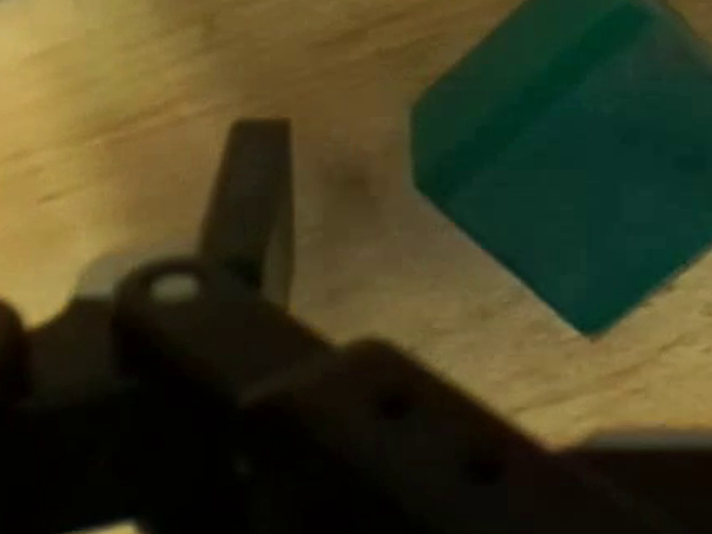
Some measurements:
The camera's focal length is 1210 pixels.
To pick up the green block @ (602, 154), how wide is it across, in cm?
Approximately 4.0 cm.
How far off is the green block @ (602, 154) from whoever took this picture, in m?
Maybe 0.155 m.
